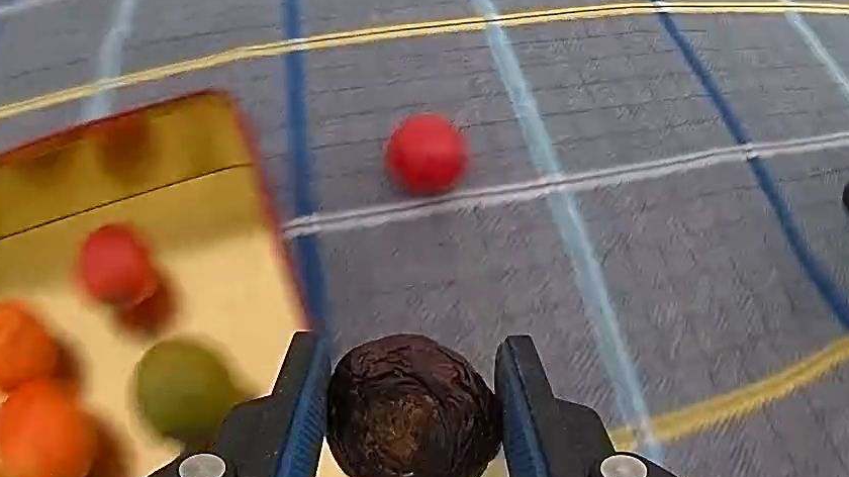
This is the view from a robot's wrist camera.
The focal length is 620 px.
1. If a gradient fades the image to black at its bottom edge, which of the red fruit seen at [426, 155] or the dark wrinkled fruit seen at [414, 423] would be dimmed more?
the dark wrinkled fruit
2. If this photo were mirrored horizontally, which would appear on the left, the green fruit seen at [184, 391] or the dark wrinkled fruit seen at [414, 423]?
the dark wrinkled fruit
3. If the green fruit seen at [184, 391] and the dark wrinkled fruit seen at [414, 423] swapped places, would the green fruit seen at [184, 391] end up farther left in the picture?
no
